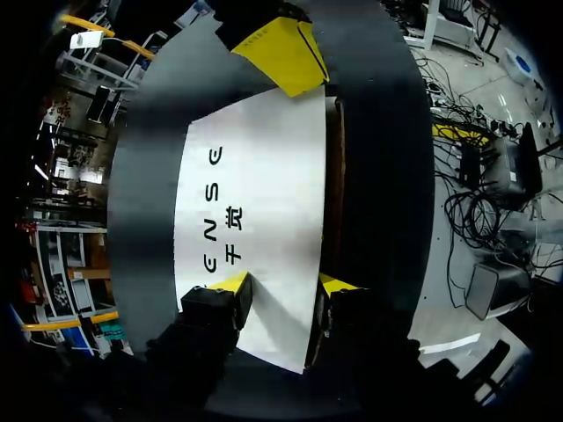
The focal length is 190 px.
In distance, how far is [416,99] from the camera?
116 millimetres

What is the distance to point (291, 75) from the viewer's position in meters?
0.073

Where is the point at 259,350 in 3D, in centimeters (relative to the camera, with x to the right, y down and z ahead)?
(-1.7, 10.1, 10.1)

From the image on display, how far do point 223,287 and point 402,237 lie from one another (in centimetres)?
12.7

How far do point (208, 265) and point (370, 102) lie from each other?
0.187 metres

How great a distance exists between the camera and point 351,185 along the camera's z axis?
0.136 meters

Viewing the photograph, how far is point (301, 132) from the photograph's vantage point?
0.298ft

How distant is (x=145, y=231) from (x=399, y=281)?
1.115 ft

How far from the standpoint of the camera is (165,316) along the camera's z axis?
0.219 meters

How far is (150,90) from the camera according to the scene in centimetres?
30.4

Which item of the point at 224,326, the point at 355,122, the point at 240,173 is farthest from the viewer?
the point at 355,122

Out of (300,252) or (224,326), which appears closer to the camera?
(224,326)

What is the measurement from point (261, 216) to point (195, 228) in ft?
0.207

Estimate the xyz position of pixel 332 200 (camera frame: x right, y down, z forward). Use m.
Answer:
(0.036, -0.005, 0.133)

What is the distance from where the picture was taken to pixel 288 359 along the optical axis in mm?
90

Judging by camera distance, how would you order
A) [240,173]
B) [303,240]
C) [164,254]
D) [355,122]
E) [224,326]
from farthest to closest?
[164,254], [355,122], [240,173], [303,240], [224,326]

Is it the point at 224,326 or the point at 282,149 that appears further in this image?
the point at 282,149

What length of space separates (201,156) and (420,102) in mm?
198

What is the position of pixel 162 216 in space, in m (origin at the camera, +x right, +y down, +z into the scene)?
(-0.169, 0.014, 0.220)

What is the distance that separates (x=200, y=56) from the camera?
233 millimetres

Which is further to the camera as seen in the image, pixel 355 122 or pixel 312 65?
pixel 355 122

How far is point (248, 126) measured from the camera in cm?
11.0

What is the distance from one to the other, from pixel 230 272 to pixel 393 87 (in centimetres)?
20.6
